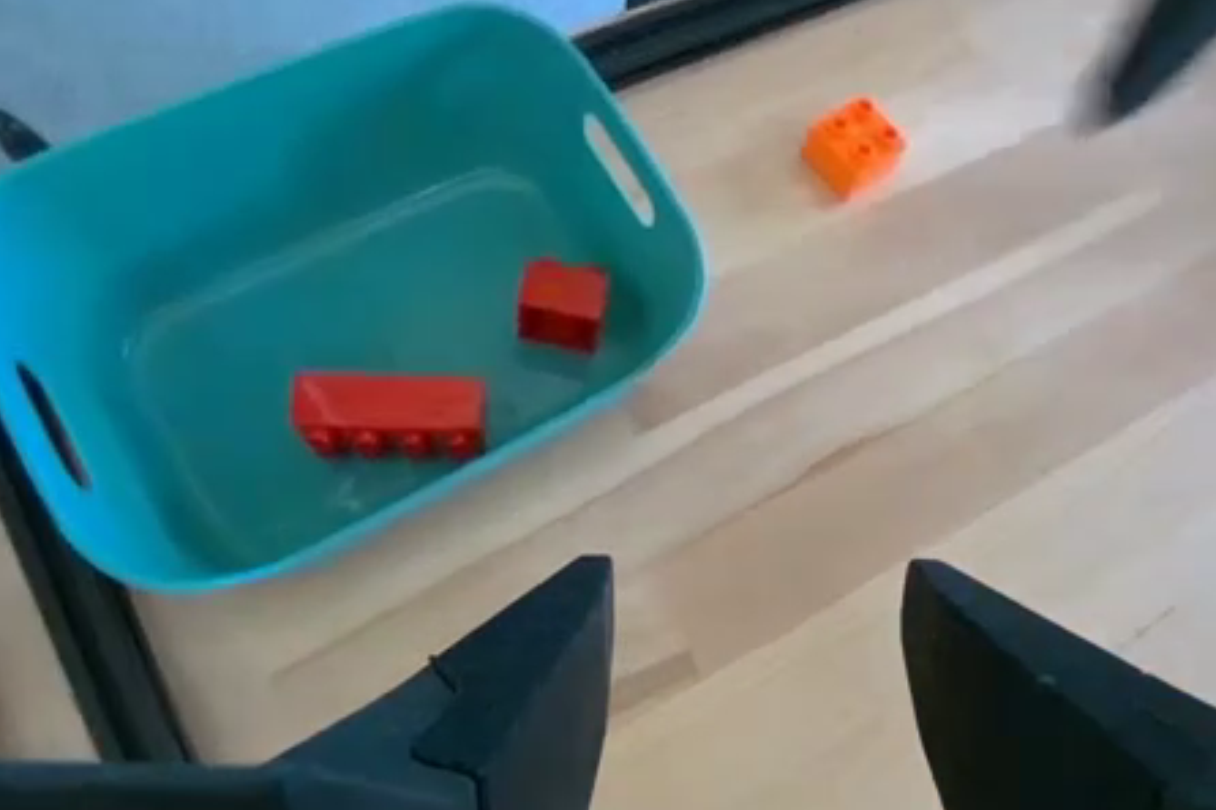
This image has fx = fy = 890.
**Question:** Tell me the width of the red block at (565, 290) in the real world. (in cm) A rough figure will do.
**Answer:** About 3 centimetres, judging by the image.

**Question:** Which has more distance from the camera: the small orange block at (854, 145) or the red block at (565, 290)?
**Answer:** That's the small orange block.

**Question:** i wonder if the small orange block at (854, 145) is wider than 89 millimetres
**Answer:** Nope.

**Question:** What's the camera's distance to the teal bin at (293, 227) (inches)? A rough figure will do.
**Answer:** The camera is 14 inches from the teal bin at (293, 227).

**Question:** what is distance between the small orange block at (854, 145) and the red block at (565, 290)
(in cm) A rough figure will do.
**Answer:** approx 15 centimetres

